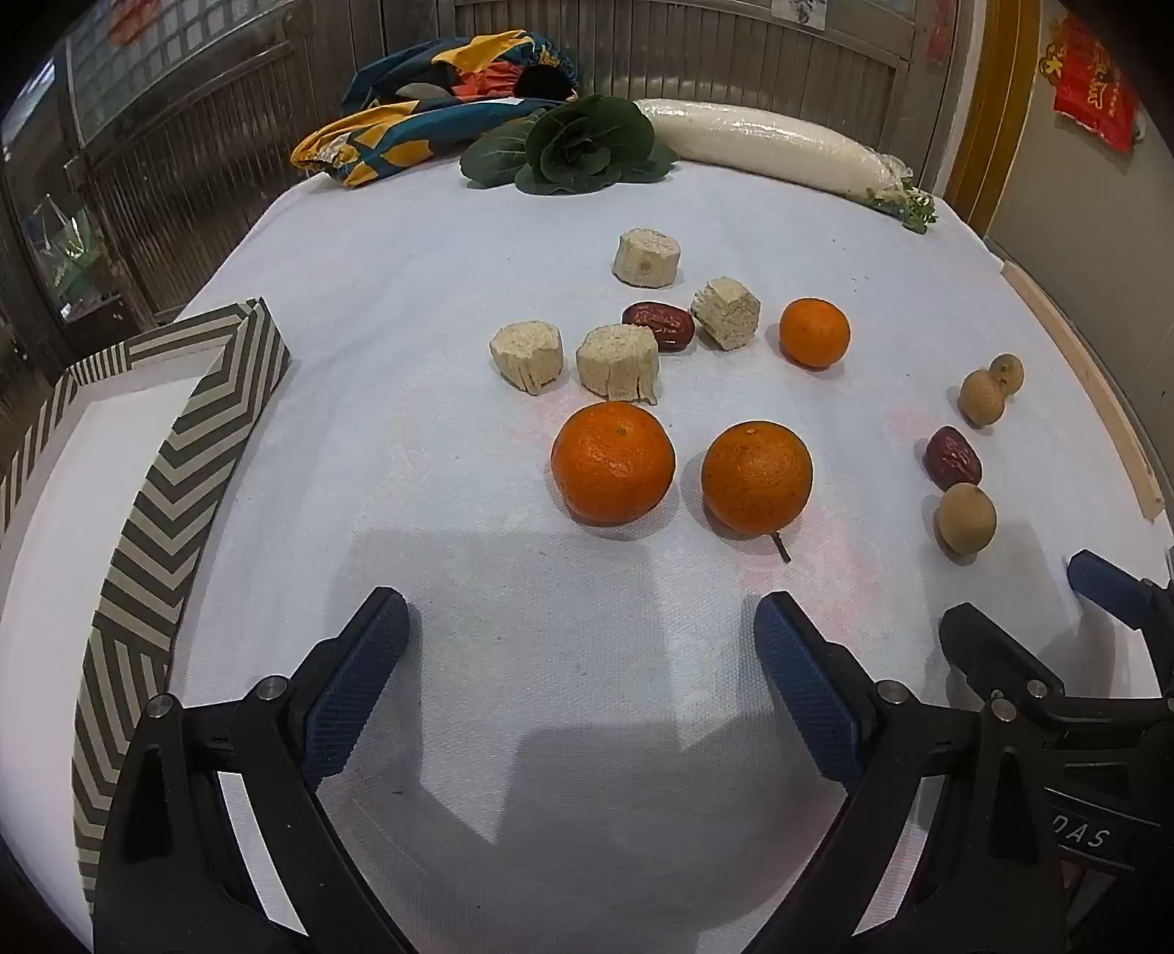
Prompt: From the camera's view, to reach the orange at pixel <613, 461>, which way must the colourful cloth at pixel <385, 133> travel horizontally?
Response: right

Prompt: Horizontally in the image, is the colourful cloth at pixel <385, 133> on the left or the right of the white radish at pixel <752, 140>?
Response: left

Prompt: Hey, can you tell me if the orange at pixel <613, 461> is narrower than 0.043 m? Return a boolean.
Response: True

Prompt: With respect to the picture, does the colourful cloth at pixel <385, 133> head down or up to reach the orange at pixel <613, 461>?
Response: down

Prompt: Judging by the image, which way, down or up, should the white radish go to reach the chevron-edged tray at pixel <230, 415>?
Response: down

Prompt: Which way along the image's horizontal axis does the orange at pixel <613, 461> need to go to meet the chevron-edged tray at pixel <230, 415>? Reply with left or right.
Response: left

